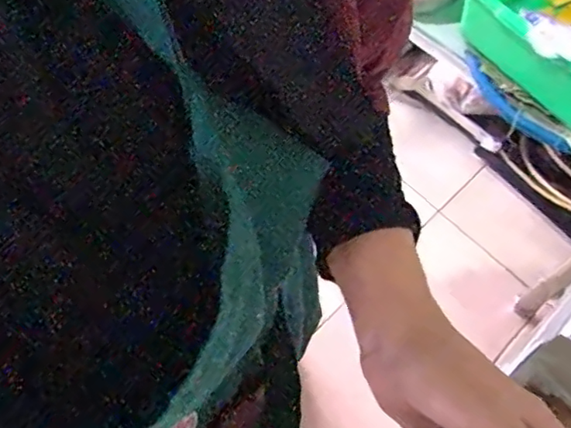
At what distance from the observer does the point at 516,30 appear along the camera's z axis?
2.417 ft

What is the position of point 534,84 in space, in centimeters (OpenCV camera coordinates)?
(36.3, -19.4, 79.7)

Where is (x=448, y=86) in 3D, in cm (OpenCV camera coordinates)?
(39.7, -31.9, 131.8)

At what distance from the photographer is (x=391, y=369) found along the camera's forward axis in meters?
0.301

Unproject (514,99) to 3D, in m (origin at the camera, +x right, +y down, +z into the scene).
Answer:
(0.353, -0.183, 0.845)

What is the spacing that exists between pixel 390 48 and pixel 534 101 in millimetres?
648

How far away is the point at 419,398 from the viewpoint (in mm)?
284

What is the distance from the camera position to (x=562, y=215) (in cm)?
129.9

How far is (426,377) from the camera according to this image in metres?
0.282

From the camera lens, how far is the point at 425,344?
0.939ft

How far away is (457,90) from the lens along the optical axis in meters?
1.306

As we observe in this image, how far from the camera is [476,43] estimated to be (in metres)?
0.844

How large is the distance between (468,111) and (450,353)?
1.166 m

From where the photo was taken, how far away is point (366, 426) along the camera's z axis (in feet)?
3.781
